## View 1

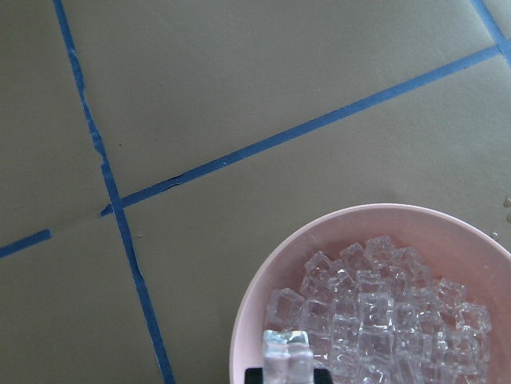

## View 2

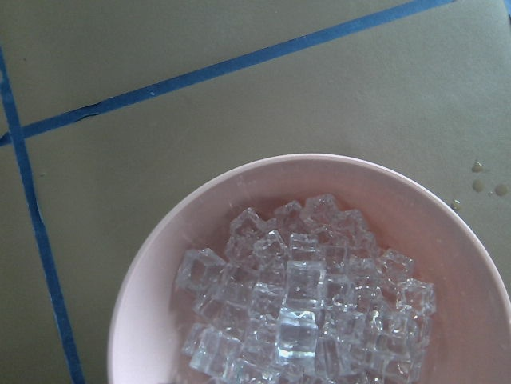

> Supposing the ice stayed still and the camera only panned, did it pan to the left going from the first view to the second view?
no
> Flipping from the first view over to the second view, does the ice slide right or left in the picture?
left
